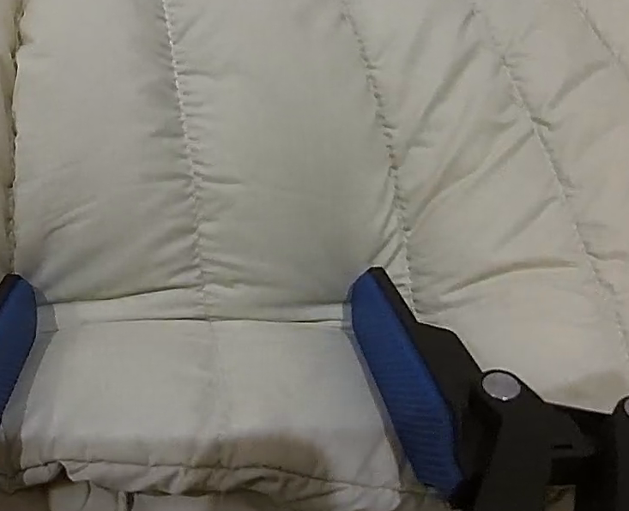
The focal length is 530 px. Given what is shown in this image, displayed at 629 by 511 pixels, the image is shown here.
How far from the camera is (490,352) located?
0.107 m

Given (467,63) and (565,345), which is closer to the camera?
(565,345)

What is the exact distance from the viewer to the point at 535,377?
0.340 ft

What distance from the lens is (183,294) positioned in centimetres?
9.7

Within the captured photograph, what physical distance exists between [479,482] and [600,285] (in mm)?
73

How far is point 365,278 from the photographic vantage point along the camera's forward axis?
107 millimetres

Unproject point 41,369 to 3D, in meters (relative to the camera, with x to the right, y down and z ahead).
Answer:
(-0.048, 0.023, 0.085)

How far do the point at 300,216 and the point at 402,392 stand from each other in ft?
0.142

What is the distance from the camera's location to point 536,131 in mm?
138

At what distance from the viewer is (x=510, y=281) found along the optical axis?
0.117 metres

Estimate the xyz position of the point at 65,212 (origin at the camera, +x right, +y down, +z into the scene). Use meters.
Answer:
(-0.048, -0.007, 0.094)

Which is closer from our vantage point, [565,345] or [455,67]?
[565,345]

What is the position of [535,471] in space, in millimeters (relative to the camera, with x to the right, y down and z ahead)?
(32, 32, 67)

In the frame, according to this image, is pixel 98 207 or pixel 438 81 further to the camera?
pixel 438 81

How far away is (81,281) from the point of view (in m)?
0.095

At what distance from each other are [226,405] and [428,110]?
89 mm

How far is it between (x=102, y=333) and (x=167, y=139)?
0.133ft

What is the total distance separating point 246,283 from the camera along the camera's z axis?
0.102 metres

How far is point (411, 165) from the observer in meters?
0.126

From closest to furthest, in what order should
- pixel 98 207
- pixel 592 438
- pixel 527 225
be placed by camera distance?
1. pixel 592 438
2. pixel 98 207
3. pixel 527 225

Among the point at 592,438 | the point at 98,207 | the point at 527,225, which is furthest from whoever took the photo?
the point at 527,225

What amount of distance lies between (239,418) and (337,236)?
4.7 cm

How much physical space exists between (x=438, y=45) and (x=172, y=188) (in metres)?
0.092
